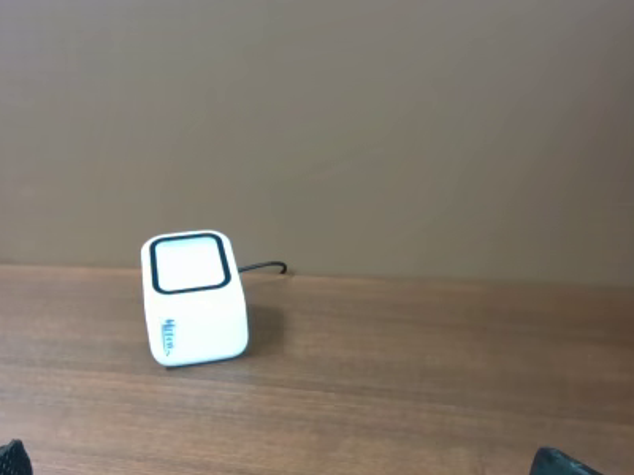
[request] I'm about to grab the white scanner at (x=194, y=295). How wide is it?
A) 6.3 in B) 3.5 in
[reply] B
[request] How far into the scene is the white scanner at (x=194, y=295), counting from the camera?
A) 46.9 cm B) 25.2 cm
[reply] A
